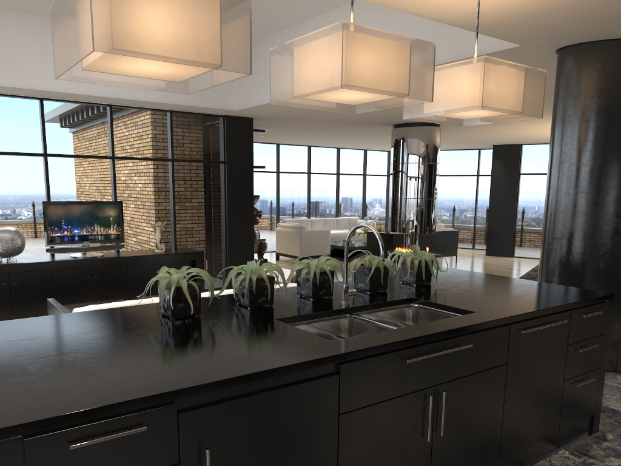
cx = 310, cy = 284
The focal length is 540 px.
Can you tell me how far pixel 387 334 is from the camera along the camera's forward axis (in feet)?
7.12

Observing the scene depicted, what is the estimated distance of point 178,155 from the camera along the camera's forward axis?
8.01 meters

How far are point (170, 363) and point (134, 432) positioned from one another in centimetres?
34

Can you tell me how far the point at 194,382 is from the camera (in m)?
1.61

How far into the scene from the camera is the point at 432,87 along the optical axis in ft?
8.02

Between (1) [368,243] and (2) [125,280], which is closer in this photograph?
(2) [125,280]

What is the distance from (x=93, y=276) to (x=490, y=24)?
5.43 meters

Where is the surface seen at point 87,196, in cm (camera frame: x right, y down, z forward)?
(-306, -121, 734)

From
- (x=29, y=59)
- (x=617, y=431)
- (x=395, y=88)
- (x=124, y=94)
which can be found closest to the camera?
(x=395, y=88)

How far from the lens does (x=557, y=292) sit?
3087mm

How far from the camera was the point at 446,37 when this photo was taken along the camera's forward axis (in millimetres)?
4657

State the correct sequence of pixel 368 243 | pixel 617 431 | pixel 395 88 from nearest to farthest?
1. pixel 395 88
2. pixel 617 431
3. pixel 368 243

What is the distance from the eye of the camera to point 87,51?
1.64 meters

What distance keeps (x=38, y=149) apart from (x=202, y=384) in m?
6.52

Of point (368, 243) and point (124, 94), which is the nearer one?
point (124, 94)

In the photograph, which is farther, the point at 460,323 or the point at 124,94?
the point at 124,94

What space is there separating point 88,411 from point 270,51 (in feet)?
6.11

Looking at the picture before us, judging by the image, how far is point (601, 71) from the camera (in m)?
3.96

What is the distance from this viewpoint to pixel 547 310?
2.68m

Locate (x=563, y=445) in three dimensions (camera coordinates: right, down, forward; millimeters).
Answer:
(1433, 909, 3030)

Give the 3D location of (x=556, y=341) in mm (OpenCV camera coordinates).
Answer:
(1276, 296, 2779)

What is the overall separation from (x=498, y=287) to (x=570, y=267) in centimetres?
141

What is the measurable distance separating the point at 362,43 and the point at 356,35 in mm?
41
